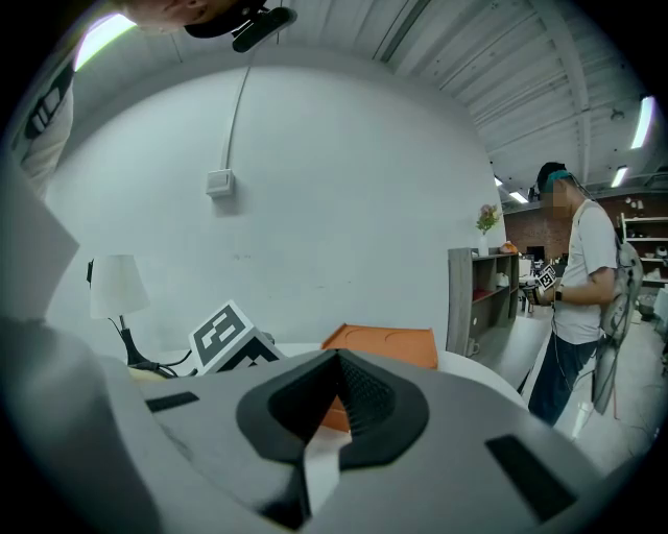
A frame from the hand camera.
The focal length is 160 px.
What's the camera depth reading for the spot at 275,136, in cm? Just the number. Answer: 49.0
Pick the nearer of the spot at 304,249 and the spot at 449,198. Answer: spot at 304,249
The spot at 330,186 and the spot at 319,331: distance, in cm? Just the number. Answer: 55.2
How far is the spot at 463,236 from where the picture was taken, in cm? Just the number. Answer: 78.6
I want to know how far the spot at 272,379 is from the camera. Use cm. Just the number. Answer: 6.4
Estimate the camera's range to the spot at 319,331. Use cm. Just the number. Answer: 56.3
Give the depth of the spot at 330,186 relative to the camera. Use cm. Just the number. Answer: 56.0
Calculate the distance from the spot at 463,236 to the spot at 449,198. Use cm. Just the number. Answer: 24.2
